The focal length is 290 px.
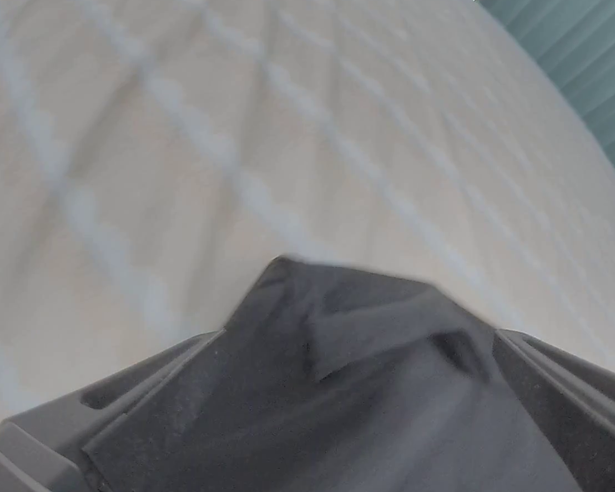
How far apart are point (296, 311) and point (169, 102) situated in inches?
5.39

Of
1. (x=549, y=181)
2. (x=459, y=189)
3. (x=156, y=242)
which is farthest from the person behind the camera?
(x=549, y=181)

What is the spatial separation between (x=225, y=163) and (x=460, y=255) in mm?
174

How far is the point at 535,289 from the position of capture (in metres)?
0.22

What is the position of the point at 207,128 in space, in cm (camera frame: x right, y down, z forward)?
(-6.0, -6.5, 15.5)

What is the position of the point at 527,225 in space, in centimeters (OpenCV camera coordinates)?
(23.3, -1.4, 25.2)

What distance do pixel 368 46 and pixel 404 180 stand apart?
16.4cm

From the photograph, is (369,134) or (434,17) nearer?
(369,134)

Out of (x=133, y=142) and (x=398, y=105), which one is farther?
(x=398, y=105)

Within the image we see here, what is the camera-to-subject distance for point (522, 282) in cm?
21.8

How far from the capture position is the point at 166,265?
0.13m

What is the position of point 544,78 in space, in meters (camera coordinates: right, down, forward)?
(0.769, -0.531, 0.636)

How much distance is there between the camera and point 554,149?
387mm

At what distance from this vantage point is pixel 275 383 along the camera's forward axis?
5.16 inches

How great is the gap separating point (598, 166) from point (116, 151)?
40.14 inches

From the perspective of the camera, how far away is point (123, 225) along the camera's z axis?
0.414 ft

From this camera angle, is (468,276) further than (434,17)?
No

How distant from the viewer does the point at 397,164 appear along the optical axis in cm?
20.3

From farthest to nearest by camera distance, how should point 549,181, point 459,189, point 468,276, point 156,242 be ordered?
point 549,181, point 459,189, point 468,276, point 156,242

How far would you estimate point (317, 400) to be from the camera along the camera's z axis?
5.25 inches

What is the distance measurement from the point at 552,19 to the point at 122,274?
1565 millimetres

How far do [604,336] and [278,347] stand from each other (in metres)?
0.43

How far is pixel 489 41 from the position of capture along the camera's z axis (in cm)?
47.8
